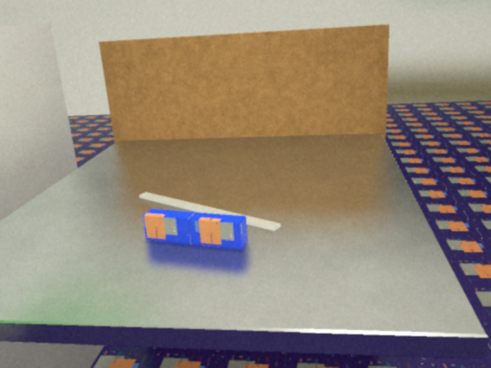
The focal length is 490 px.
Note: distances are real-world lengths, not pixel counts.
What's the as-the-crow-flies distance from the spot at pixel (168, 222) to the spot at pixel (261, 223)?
14.3 centimeters
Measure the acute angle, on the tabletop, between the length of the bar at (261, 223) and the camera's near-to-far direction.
52°
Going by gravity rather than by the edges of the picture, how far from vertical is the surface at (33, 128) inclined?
0°
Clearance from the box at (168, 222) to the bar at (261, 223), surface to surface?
4.9 centimeters
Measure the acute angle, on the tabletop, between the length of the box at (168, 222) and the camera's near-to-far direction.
70°
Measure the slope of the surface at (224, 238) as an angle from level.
90°
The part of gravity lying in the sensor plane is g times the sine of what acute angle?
71°
